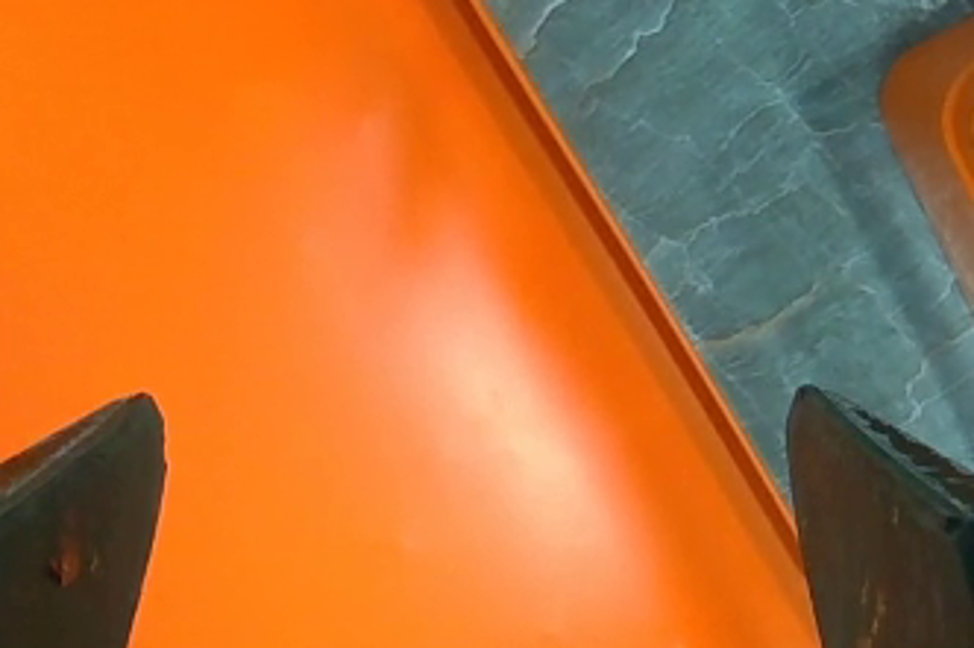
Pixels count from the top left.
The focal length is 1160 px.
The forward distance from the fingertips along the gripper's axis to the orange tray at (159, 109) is 13.5 cm.
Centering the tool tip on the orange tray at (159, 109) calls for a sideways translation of 8.0 cm to the left.
